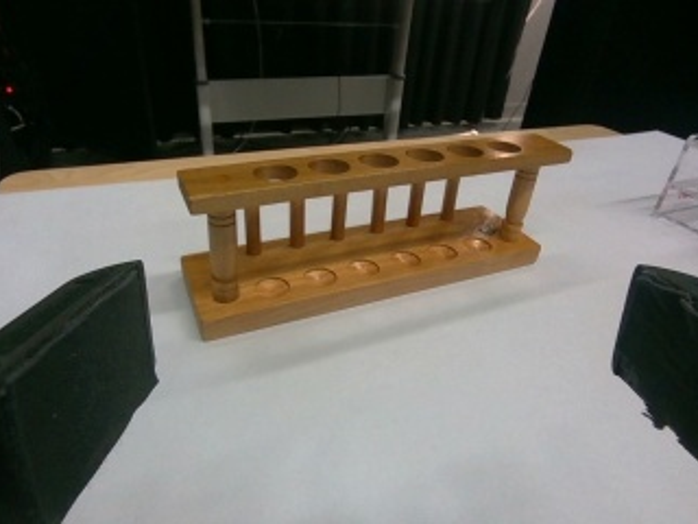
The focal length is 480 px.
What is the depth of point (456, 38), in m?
2.314
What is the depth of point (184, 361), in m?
0.243
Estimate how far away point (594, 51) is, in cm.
135.6
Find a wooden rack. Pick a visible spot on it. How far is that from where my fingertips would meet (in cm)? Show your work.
Where the fingertips would meet: at (378, 294), depth ≈ 11.4 cm
Wooden rack: at (262, 284), depth ≈ 28.0 cm
Ahead = object depth - fingertip depth = 28.0 - 11.4 = 16.6 cm
Right of the fingertips ≈ -5.4 cm
Down from the fingertips ≈ 0.6 cm
Total distance = √(ahead² + right² + down²) = √(16.6² + (-5.4)² + 0.6²) = 17.5 cm
